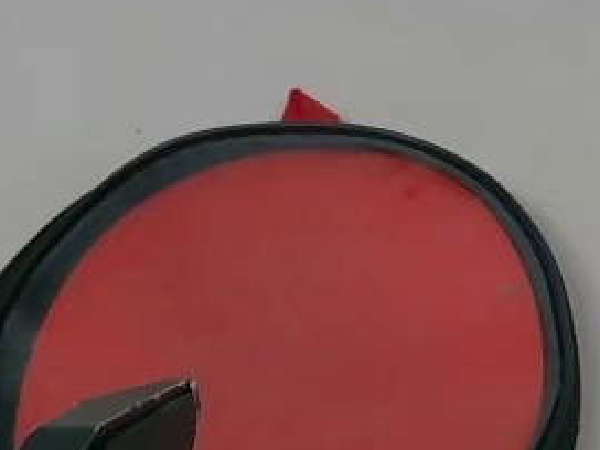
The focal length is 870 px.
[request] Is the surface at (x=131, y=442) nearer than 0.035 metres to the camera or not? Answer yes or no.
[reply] no
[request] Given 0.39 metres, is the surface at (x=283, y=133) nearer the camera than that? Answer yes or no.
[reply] yes
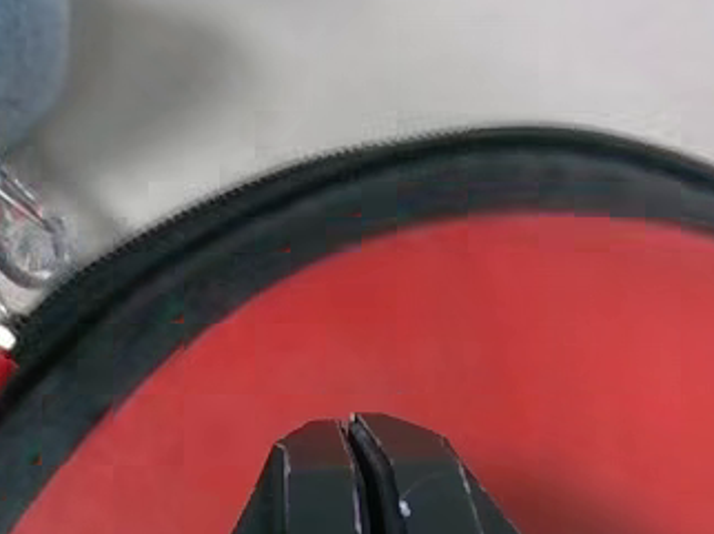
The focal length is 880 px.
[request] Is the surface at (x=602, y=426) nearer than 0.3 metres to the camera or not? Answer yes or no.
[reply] yes
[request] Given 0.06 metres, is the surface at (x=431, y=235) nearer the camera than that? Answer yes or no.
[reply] no
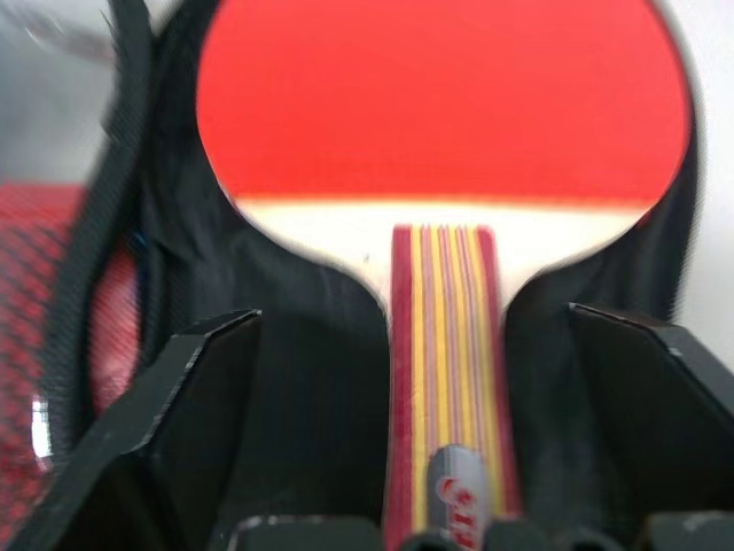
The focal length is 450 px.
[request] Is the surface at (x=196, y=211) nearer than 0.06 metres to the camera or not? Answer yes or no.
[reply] no
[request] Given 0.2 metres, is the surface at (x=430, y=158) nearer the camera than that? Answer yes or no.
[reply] yes
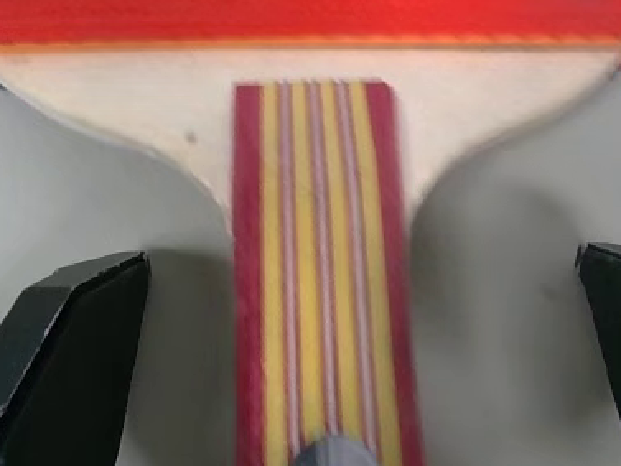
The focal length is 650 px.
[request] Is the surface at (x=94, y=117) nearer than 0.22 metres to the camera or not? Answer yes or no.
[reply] yes
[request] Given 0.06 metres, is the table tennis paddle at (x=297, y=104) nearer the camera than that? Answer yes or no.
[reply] no
